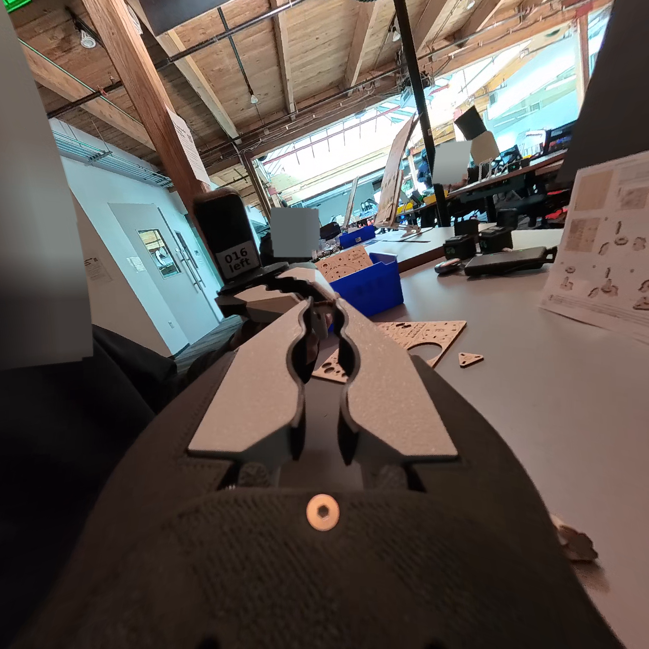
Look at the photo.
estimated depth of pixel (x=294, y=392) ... 7.9 centimetres.
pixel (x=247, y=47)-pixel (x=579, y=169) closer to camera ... Pixel (x=579, y=169).
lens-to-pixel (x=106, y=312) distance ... 367.6 centimetres.
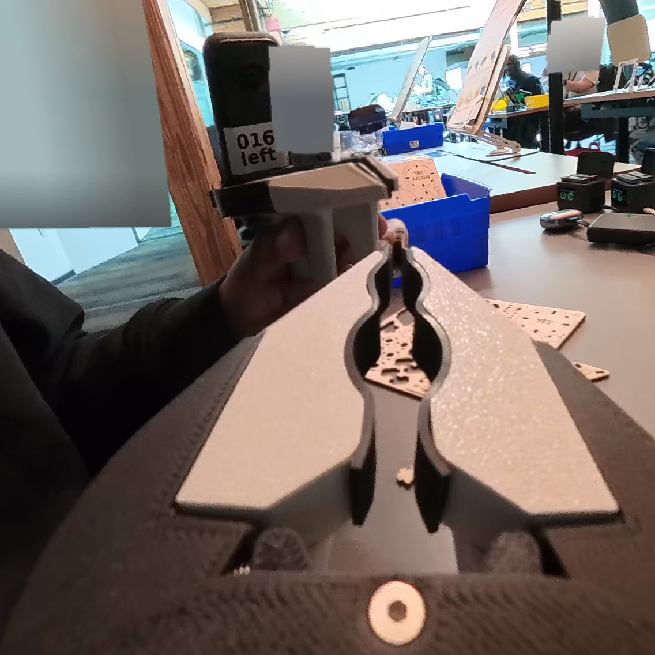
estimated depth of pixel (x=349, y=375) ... 8.7 centimetres.
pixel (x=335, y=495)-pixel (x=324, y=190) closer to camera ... Pixel (x=335, y=495).
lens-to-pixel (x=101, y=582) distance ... 6.4 centimetres.
